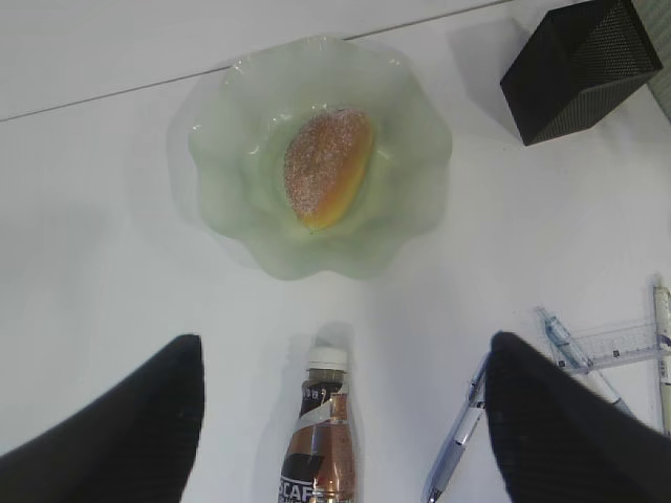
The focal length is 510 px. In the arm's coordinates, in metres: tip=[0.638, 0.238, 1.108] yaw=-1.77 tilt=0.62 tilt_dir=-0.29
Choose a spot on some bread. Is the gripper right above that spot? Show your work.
Bread: at (327, 156)
Where the gripper would land: (315, 366)
Gap right in the image ≈ 0.006 m
Gap up in the image ≈ 0.163 m
Image right, in the arm's axes = (cos(yaw), sin(yaw)) = (cos(-1.77), sin(-1.77)) = (-0.198, -0.980)
Image up, in the arm's axes = (-sin(yaw), cos(yaw)) = (0.980, -0.198)
Move = gap right × image right + gap up × image up = 0.006 × (-0.198, -0.980) + 0.163 × (0.980, -0.198) = (0.159, -0.038) m
New position = tip + move = (0.638, 0.238) + (0.159, -0.038) = (0.797, 0.200) m
Length of the move = √(0.159² + (-0.038)²) = 0.163 m
Lined up (within 0.02 m)? 0.163 ≥ 0.02, so no
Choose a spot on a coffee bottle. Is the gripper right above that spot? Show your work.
Coffee bottle: at (320, 466)
Where the gripper would land: (315, 366)
Gap right in the image ≈ 0.005 m
Gap up in the image ≈ -0.069 m
Image right, in the arm's axes = (cos(yaw), sin(yaw)) = (cos(-1.77), sin(-1.77)) = (-0.198, -0.980)
Image up, in the arm's axes = (-sin(yaw), cos(yaw)) = (0.980, -0.198)
Move = gap right × image right + gap up × image up = 0.005 × (-0.198, -0.980) + (-0.069) × (0.980, -0.198) = (-0.069, 0.009) m
New position = tip + move = (0.638, 0.238) + (-0.069, 0.009) = (0.569, 0.247) m
Length of the move = √((-0.069)² + 0.009²) = 0.070 m
Lined up (within 0.02 m)? 0.070 ≥ 0.02, so no
